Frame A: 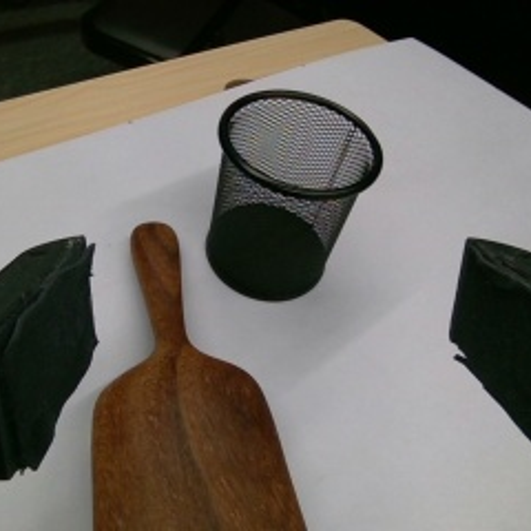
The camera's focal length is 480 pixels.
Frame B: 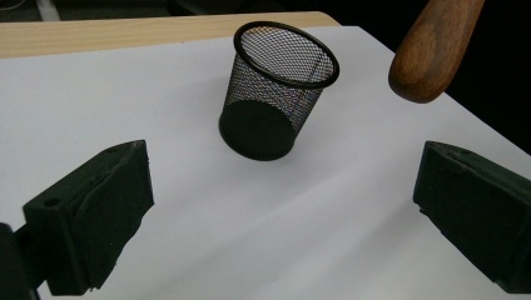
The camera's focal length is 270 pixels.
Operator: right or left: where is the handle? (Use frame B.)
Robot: right
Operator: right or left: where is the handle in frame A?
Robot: left
